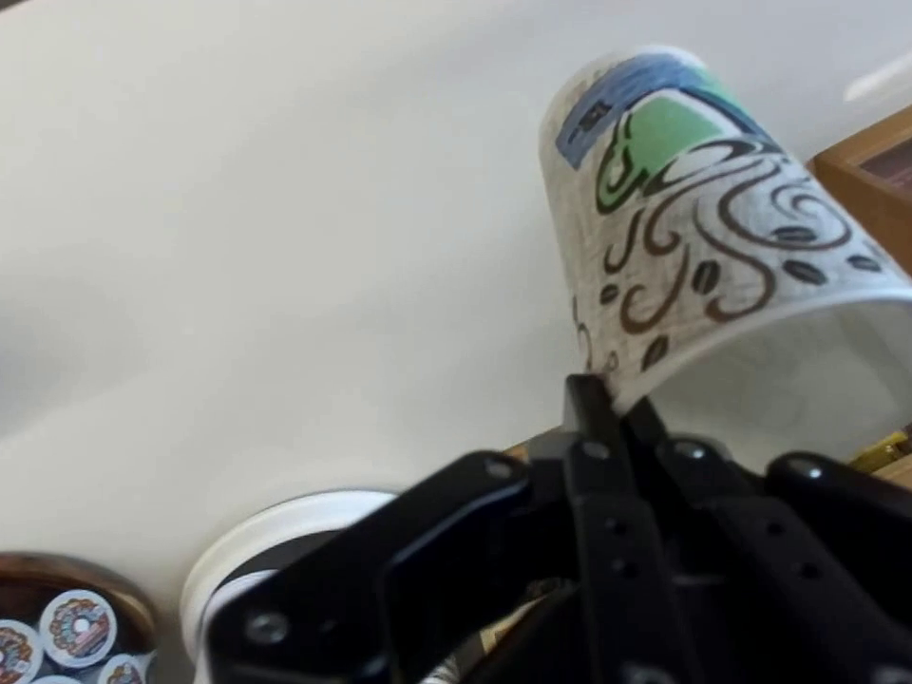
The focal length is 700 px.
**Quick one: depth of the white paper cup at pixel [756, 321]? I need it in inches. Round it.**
~5 in

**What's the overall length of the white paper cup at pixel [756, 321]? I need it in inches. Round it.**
~5 in

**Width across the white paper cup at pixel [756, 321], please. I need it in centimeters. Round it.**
~7 cm

